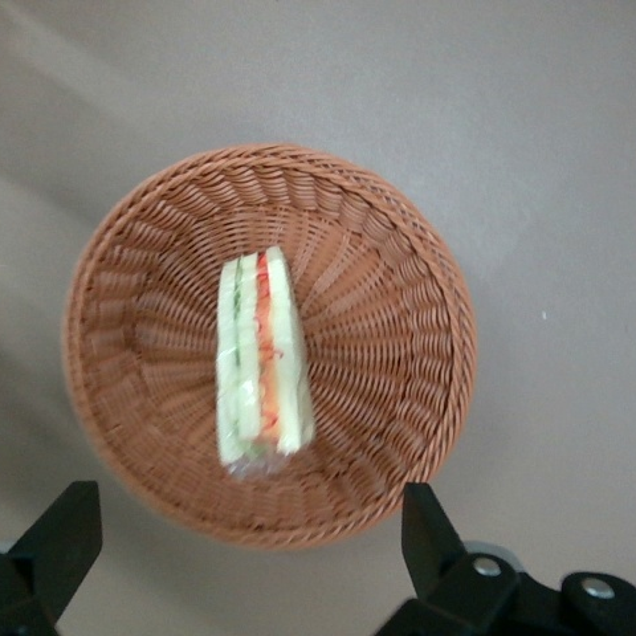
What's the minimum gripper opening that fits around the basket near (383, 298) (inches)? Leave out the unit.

11.4

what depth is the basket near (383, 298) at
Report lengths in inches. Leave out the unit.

15.2

